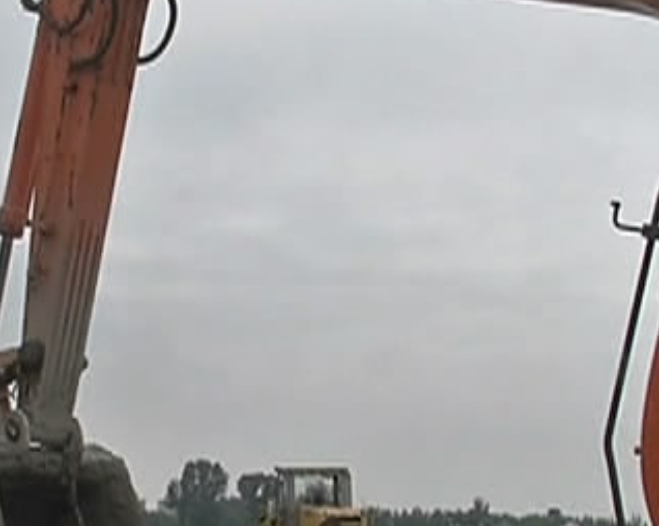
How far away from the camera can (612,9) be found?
768cm

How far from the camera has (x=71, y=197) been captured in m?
9.31

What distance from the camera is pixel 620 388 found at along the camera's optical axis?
584 centimetres

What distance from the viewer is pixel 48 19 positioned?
32.3 feet

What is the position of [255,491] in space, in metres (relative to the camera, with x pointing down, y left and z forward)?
(4.27, 1.37, 31.33)

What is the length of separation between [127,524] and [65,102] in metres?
2.43

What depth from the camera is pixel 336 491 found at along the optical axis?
99.9ft

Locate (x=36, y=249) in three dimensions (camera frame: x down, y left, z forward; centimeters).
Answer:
(-8, 164, 937)

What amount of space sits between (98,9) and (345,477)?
21844 millimetres

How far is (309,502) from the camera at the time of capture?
3008 centimetres

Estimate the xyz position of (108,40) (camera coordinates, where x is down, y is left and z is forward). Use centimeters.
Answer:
(-125, 124, 951)

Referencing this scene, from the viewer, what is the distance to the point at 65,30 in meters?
9.70

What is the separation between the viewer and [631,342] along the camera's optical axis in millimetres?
5885

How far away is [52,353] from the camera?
29.4 ft
